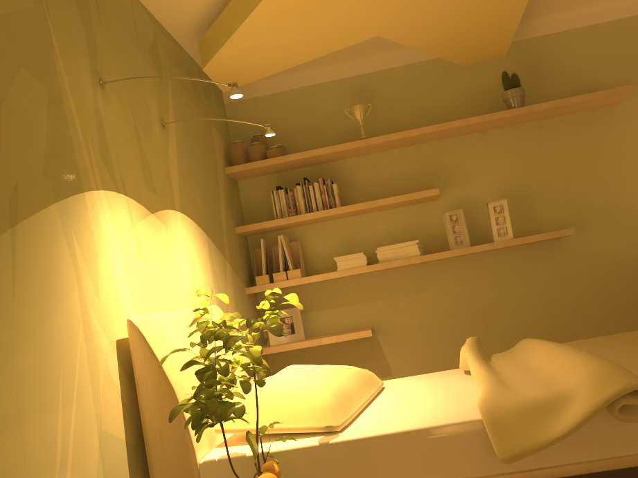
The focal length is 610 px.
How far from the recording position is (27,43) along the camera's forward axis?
1.88m

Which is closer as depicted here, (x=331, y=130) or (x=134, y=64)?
(x=134, y=64)

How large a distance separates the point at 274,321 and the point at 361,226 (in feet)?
7.32

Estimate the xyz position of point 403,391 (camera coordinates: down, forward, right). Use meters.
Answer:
(0.65, 2.60, 0.36)

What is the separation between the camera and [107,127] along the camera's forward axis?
234 cm

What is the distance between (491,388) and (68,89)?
1730 millimetres

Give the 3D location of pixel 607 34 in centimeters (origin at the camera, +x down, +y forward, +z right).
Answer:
(-137, 408, 192)

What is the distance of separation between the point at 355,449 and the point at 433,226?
240 centimetres

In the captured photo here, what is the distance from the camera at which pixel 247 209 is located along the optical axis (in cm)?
431

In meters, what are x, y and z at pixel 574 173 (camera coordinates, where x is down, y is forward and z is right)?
(-0.43, 4.05, 1.69)

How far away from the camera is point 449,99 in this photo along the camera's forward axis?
4182mm

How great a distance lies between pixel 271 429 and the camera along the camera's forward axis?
6.95ft

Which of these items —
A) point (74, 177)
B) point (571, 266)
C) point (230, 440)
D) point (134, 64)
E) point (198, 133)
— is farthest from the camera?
point (571, 266)

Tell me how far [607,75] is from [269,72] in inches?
89.0

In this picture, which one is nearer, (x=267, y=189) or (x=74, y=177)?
(x=74, y=177)

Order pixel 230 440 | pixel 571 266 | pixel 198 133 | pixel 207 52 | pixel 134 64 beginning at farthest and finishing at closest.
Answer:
pixel 571 266, pixel 198 133, pixel 207 52, pixel 134 64, pixel 230 440

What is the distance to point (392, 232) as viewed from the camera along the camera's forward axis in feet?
13.7

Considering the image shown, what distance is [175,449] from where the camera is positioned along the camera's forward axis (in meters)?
2.04

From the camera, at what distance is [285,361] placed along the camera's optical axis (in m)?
4.20

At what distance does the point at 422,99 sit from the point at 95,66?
2449mm

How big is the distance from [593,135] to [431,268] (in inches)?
54.3

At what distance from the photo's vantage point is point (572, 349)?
2.23 metres

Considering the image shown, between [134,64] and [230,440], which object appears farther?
[134,64]
